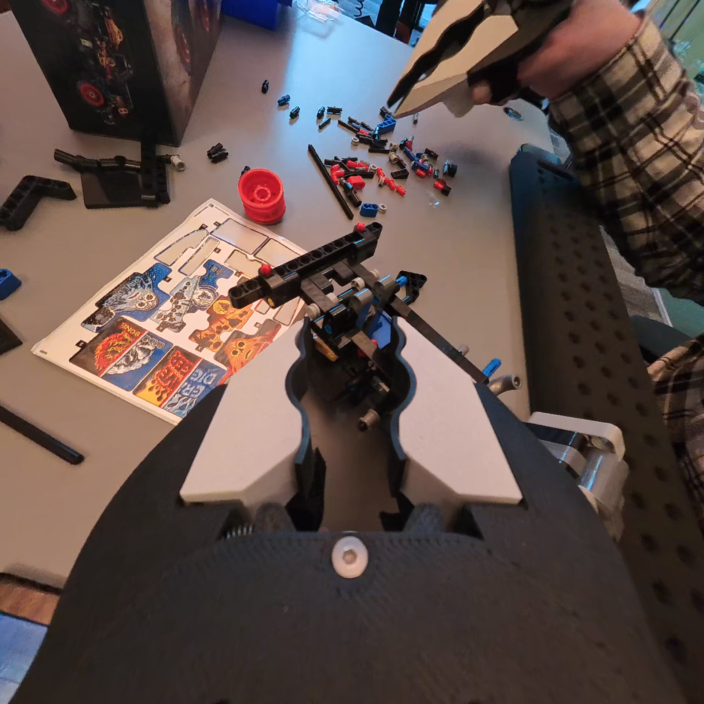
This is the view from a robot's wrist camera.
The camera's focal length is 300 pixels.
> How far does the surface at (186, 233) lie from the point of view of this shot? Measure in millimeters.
199
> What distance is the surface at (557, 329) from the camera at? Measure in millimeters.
223
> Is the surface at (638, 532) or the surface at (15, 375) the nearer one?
surface at (15, 375)
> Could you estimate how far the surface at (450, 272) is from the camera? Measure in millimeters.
252
